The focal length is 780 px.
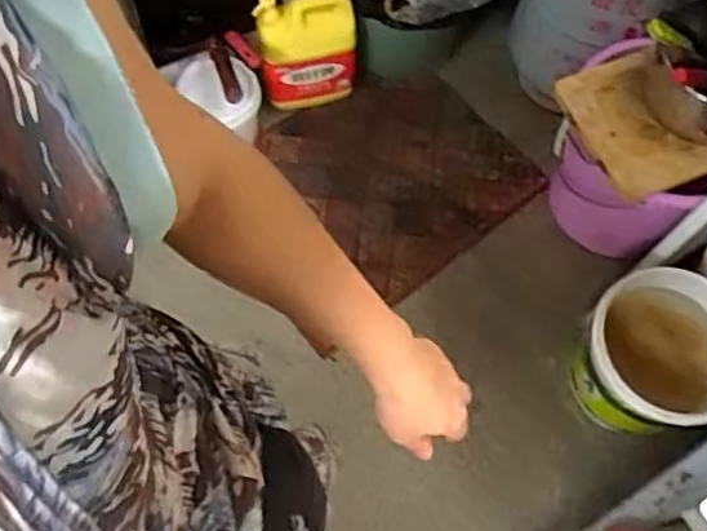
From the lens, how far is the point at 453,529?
4.460 feet

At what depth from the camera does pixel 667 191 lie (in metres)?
1.265

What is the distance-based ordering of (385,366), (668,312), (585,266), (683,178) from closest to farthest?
1. (385,366)
2. (683,178)
3. (668,312)
4. (585,266)

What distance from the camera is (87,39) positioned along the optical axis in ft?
0.577

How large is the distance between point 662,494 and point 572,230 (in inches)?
20.55

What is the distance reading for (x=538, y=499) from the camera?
1.363 metres

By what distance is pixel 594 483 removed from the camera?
1.352 m

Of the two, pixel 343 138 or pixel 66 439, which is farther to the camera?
pixel 343 138

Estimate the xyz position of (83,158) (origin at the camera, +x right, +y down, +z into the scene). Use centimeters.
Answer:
(-6.6, -2.6, 18.7)

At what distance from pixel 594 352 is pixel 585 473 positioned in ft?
0.725

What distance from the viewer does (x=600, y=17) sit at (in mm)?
1425

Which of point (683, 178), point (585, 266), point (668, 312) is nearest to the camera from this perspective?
point (683, 178)

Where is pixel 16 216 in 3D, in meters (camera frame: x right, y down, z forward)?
(-0.084, -0.012, 0.191)

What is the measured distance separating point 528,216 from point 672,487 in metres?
0.607

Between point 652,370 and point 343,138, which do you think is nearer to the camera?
point 652,370

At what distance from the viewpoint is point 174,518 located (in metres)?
0.376

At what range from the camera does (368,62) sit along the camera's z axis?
1730 millimetres

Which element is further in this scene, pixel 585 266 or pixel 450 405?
pixel 585 266

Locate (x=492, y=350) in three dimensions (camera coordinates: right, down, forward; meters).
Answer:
(0.271, 0.166, 1.534)

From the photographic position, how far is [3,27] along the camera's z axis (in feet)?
0.530

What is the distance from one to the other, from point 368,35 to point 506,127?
36.6cm

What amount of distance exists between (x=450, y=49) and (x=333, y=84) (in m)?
0.293

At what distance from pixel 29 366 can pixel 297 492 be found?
369 millimetres
